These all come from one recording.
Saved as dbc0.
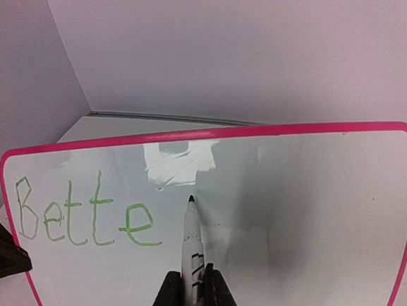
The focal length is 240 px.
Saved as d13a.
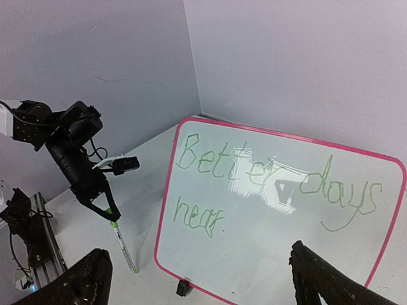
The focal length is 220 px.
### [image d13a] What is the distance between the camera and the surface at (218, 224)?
12.4 inches.

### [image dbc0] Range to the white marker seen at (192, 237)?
4.4 inches.

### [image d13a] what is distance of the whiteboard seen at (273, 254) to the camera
10.6 inches.

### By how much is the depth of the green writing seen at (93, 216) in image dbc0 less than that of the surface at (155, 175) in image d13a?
18.9 inches.

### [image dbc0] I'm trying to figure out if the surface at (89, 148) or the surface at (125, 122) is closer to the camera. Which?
The surface at (89, 148).

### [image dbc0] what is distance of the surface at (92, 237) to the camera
6.8 inches.

